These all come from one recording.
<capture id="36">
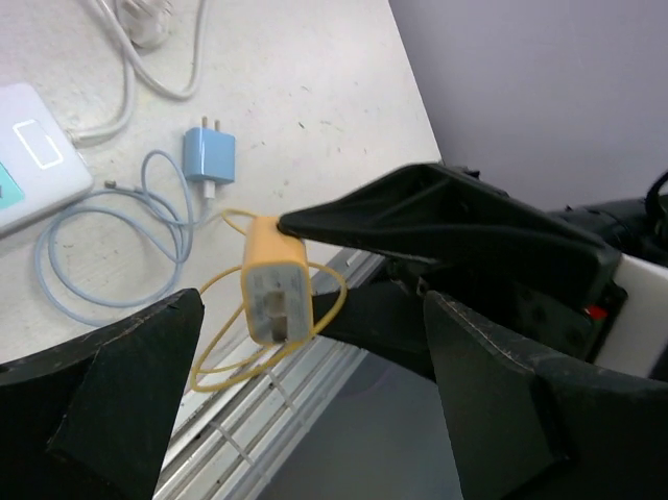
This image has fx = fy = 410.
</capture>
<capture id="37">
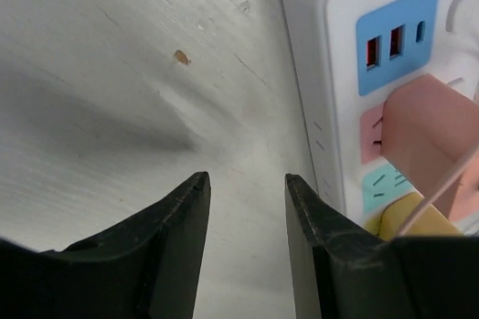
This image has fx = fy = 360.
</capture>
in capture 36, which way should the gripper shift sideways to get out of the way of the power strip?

right

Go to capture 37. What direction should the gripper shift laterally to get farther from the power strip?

left

